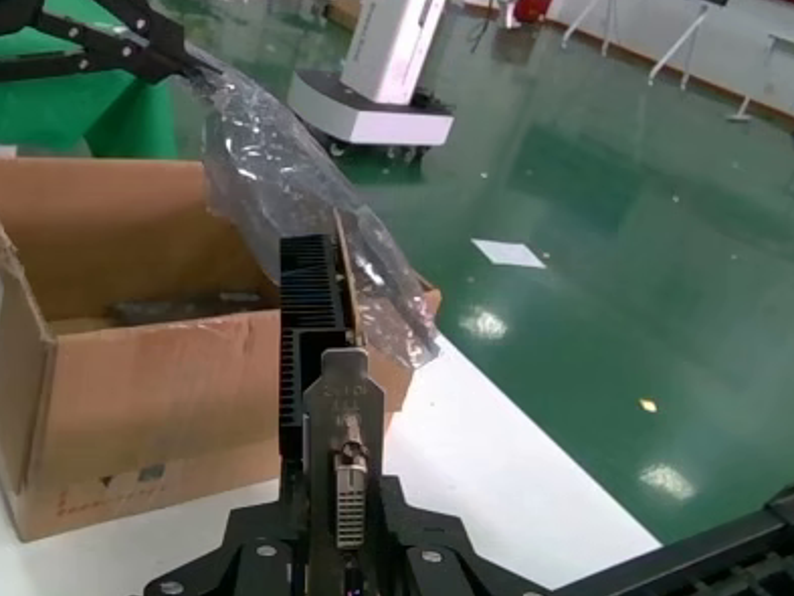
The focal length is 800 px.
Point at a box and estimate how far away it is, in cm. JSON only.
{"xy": [108, 423], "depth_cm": 49.5}
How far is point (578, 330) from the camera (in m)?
2.633
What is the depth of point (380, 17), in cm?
344.6
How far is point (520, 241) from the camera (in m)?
3.197
